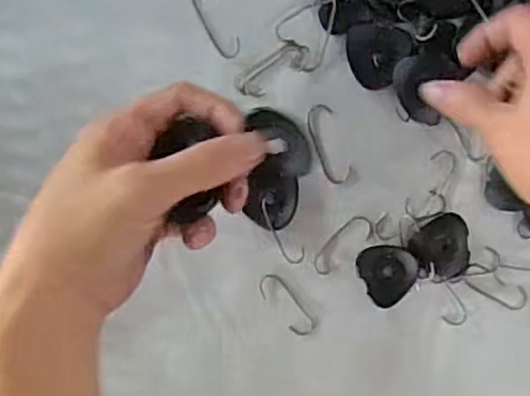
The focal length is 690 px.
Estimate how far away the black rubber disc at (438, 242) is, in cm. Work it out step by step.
Opposite edges: (441, 213), (441, 281)
Real size: about 4.0 cm
Size in pixels = 281 - 213 = 68 px
Depth = focal length * real size / size in pixels = 690 * 4.0 / 68 = 40.6 cm
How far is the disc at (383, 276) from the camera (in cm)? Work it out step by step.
Opposite edges: (355, 267), (419, 268)
Real size: about 3.7 cm
Size in pixels = sqrt((419 - 355)^2 + (268 - 267)^2) = 64 px
Depth = focal length * real size / size in pixels = 690 * 3.7 / 64 = 39.9 cm
